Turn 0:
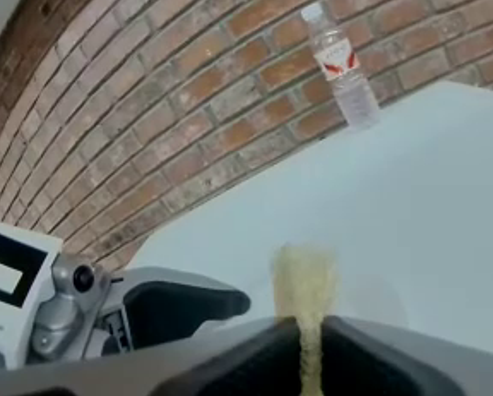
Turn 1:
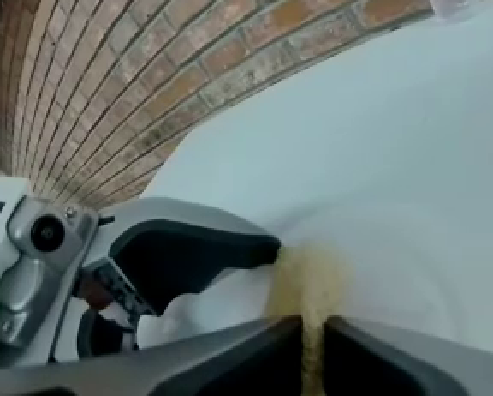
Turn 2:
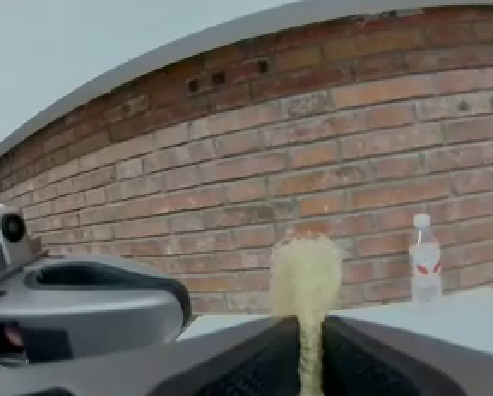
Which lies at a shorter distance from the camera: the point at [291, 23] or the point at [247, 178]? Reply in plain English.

The point at [291, 23] is nearer.

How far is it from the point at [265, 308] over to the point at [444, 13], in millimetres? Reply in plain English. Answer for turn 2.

Straight line: 872 millimetres.

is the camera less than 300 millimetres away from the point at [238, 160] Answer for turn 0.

No

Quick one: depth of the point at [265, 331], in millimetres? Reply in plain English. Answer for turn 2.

Roughly 99 millimetres from the viewpoint.

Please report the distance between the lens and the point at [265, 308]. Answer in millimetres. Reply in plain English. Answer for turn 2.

Estimated at 672 millimetres.

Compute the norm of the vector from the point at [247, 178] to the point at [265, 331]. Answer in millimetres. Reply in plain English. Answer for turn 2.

Approximately 553 millimetres.

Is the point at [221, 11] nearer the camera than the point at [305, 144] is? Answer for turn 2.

Yes

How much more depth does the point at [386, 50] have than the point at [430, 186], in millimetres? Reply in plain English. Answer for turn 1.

It's 161 millimetres farther away.

